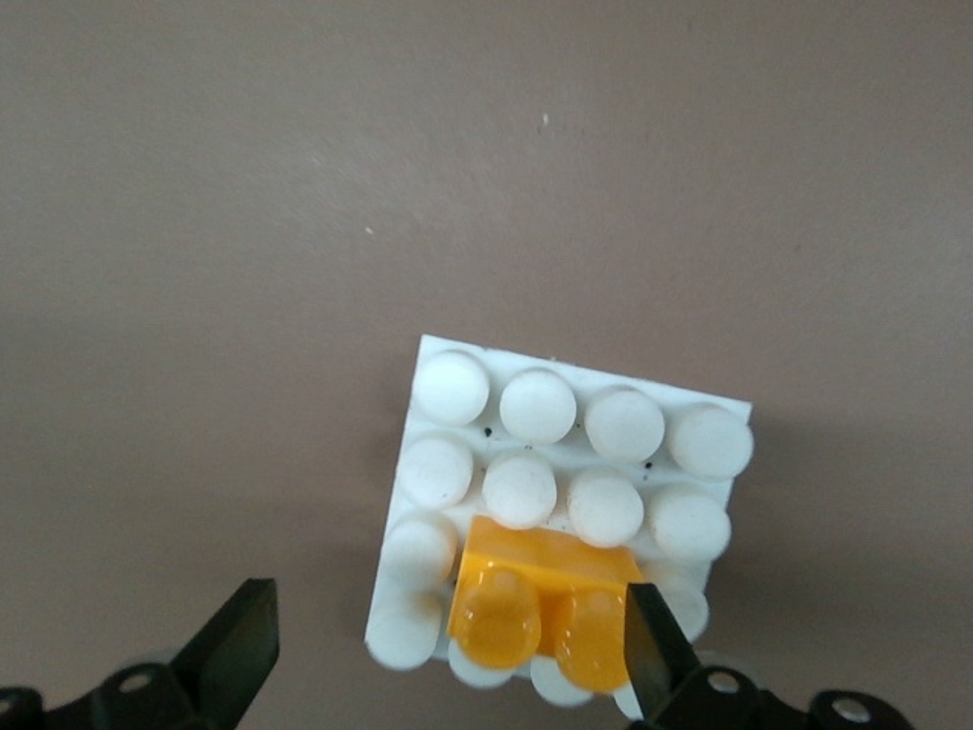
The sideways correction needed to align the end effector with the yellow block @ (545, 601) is 2.8 centimetres to the right.
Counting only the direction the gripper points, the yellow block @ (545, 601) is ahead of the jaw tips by 2.9 centimetres.
